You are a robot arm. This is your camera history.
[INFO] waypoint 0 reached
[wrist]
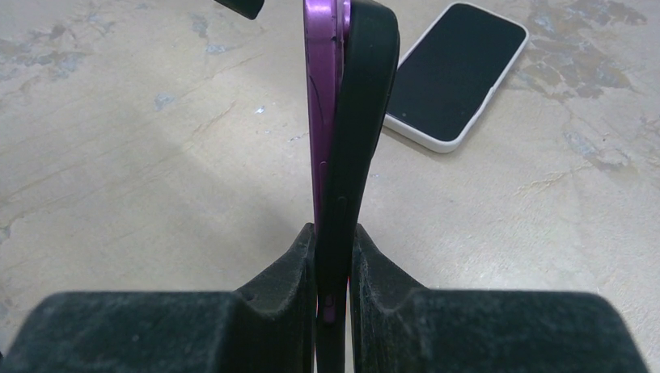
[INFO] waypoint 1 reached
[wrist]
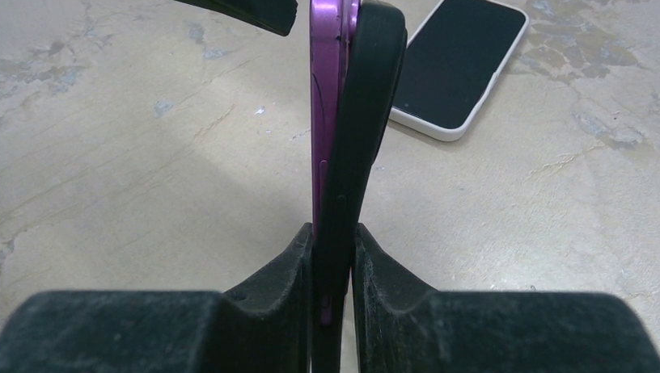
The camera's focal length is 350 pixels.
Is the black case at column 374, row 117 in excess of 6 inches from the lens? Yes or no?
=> No
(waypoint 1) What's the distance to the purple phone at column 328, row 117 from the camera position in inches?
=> About 3.6 inches.
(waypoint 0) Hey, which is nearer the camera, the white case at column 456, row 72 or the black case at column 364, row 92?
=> That's the black case.
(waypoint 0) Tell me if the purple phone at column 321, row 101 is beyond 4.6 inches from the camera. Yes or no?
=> No
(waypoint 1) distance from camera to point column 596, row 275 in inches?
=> Roughly 7.6 inches from the viewpoint.
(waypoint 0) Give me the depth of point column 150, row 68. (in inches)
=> 12.3 inches from the camera.
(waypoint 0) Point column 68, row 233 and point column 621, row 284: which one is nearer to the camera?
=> Point column 621, row 284, I think.
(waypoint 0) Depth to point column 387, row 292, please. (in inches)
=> About 3.0 inches from the camera.
